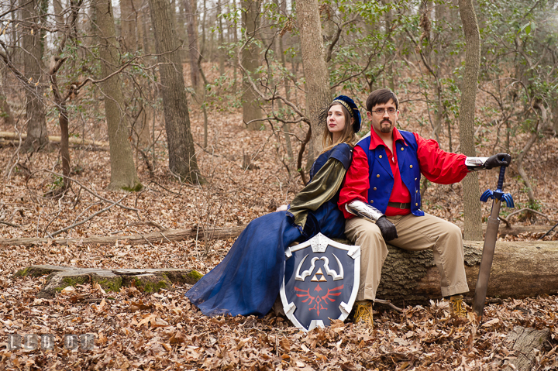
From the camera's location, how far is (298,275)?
3631 millimetres

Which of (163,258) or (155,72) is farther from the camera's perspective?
(155,72)

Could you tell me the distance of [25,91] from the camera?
774cm

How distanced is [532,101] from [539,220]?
3039 mm

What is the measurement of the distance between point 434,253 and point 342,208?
89cm

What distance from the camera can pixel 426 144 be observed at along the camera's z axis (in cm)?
402

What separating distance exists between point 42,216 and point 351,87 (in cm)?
602

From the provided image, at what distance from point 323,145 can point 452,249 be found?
153 centimetres

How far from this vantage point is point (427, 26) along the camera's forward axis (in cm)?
738

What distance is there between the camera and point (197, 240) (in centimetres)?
620

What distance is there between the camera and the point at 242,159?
40.9 ft

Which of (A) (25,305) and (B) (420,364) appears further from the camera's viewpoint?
(A) (25,305)

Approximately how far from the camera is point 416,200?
12.9 ft

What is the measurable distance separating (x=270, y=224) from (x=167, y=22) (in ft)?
24.4

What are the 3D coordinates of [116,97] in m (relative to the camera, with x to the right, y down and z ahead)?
(-3.59, -1.95, 9.52)

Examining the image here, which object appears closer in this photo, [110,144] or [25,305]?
[25,305]

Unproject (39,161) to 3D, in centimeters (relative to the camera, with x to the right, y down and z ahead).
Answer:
(-621, -62, 1118)

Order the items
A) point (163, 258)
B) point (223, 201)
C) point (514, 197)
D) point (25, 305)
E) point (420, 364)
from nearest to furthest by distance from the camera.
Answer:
point (420, 364)
point (25, 305)
point (163, 258)
point (223, 201)
point (514, 197)

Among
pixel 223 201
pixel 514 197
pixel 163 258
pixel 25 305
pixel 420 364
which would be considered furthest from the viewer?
pixel 514 197

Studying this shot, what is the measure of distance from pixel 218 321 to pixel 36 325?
135 centimetres

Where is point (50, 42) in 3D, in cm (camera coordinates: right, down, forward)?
(-536, -337, 1011)

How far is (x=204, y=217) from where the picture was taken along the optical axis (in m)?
7.16

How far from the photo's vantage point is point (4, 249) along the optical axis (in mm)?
5516
